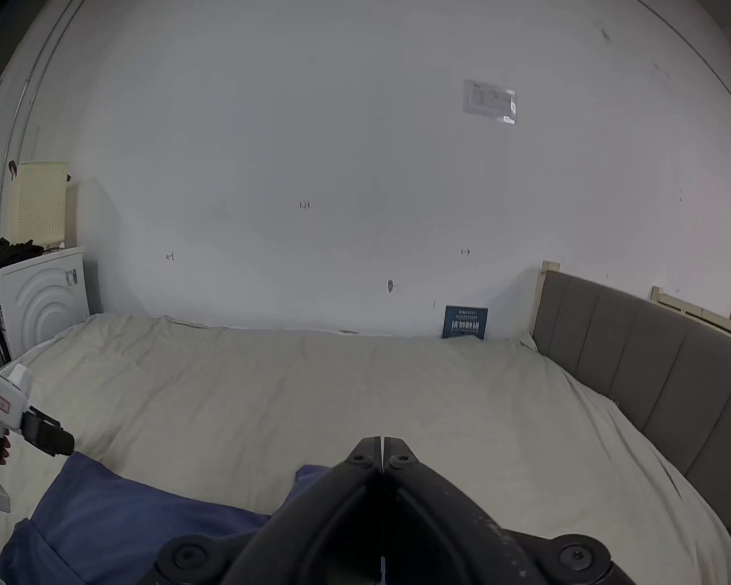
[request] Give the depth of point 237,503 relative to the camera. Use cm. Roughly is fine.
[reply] Depth: 29 cm.
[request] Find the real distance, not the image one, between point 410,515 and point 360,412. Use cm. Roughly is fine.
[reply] Approximately 51 cm.
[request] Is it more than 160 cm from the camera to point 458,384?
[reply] no
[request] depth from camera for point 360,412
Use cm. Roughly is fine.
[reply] Somewhere near 54 cm.
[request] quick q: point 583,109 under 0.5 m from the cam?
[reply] no
